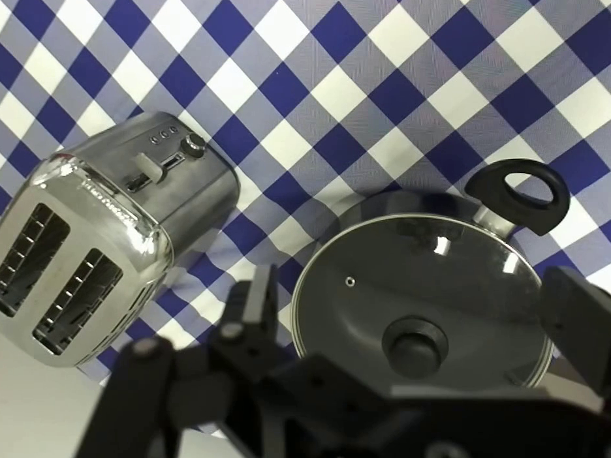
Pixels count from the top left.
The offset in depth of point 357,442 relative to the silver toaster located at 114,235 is -13.0 inches.
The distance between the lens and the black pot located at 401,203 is 18.0 inches.
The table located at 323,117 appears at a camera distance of 20.2 inches.
